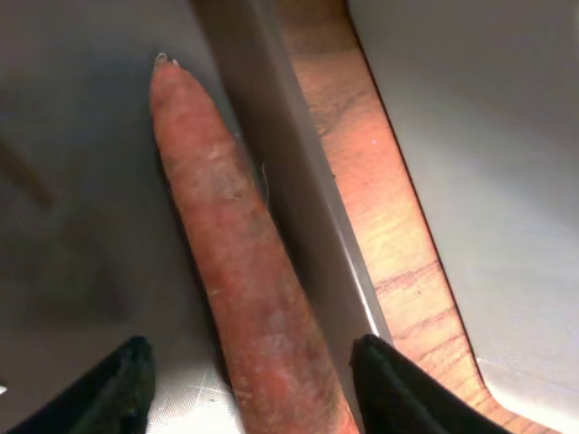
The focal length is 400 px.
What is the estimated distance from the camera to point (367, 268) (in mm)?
122

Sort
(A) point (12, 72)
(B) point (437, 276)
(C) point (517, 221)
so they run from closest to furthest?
(A) point (12, 72) → (C) point (517, 221) → (B) point (437, 276)

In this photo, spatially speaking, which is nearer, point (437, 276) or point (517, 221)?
point (517, 221)

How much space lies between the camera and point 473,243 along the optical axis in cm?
12.8

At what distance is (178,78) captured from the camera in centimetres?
9.5

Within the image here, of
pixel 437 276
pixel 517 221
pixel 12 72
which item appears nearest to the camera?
pixel 12 72

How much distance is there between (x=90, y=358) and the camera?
9.7 cm

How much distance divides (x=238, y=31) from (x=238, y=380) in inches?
3.58

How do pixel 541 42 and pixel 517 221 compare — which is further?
pixel 517 221

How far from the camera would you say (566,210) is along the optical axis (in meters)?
0.100

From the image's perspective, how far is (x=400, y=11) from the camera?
0.372 feet

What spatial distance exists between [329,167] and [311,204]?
12 millimetres

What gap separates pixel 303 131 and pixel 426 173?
0.044m

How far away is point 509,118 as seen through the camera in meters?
0.102

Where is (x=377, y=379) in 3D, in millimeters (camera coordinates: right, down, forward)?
(17, 32, 81)

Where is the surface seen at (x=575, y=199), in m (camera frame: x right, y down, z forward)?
(0.065, -0.004, 0.097)

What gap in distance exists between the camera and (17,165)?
0.294ft

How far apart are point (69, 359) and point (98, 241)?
1.20 inches

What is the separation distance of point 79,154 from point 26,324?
0.143 feet

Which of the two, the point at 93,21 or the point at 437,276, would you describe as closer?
the point at 93,21

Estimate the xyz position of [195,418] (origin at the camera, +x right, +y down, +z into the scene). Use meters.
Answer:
(-0.026, 0.056, 0.108)

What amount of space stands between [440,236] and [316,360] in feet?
0.213

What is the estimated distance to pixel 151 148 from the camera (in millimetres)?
102
